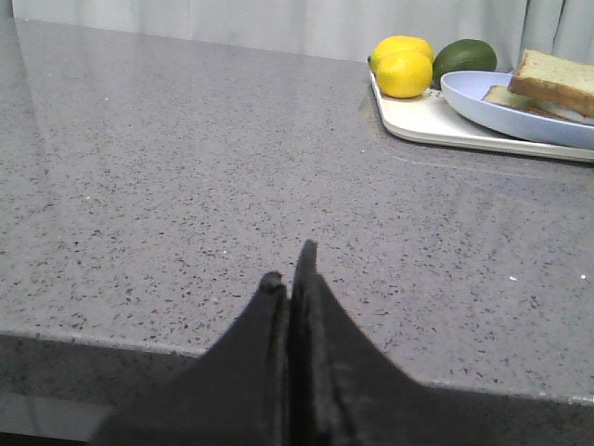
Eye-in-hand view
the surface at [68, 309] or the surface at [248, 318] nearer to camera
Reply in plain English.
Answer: The surface at [248, 318] is closer.
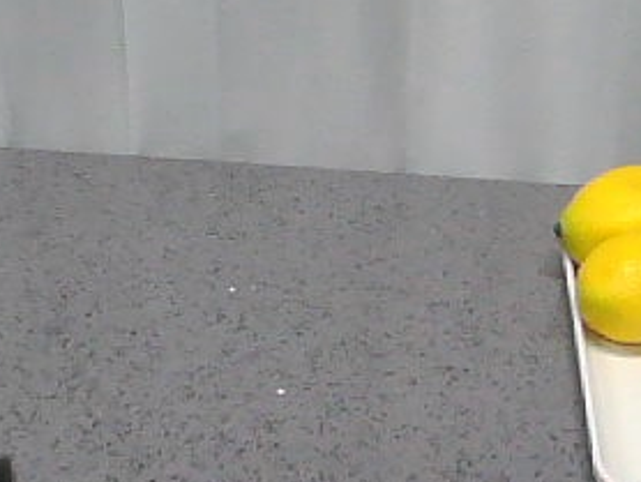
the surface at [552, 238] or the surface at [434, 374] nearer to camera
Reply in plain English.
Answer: The surface at [434, 374] is closer.
